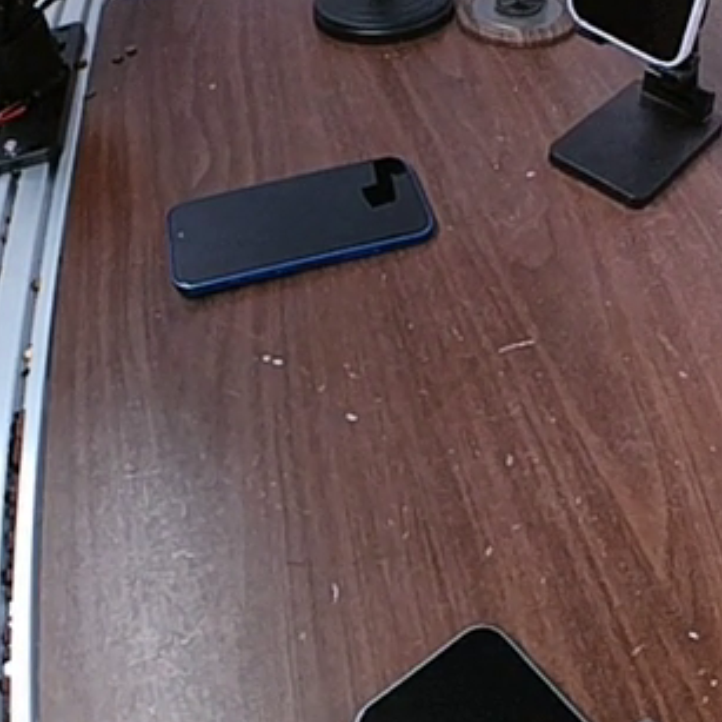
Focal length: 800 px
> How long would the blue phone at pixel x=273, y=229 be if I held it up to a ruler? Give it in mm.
~149 mm
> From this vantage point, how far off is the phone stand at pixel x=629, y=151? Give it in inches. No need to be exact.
~18 in
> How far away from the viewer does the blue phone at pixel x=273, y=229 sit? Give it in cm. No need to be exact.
~44 cm
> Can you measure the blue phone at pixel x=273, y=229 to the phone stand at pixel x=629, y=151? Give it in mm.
~218 mm
